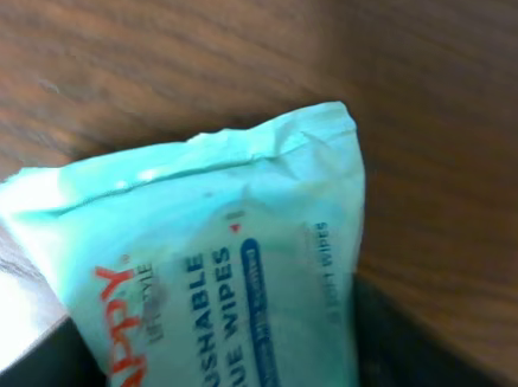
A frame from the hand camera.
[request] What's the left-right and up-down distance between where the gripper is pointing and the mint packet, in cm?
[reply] Translate 0.7 centimeters to the left and 2.9 centimeters up.
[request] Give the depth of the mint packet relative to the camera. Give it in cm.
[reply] Looks like 7.4 centimeters.
